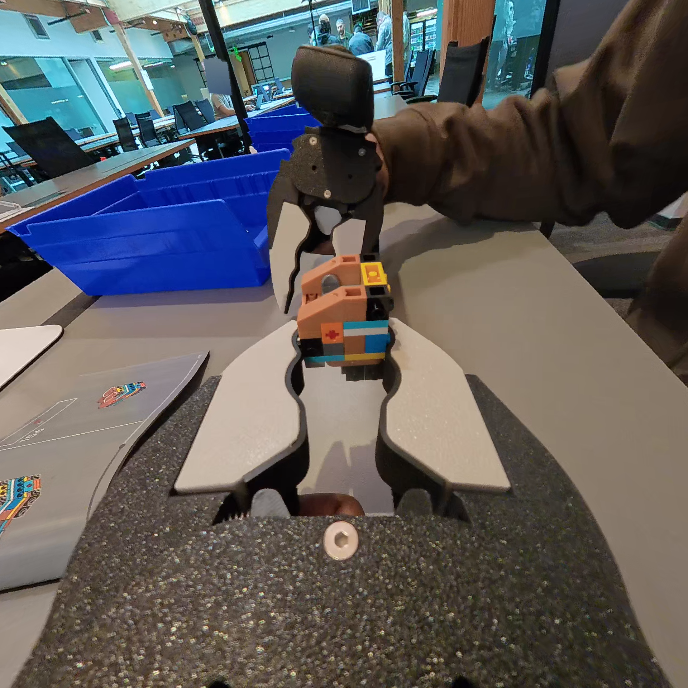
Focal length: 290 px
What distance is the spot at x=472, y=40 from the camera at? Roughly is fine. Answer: 121cm
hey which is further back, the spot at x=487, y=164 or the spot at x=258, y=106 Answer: The spot at x=258, y=106
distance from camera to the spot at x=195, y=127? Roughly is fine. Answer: 401cm
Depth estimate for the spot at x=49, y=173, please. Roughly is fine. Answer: 217cm
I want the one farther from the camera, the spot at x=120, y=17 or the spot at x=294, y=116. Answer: The spot at x=120, y=17
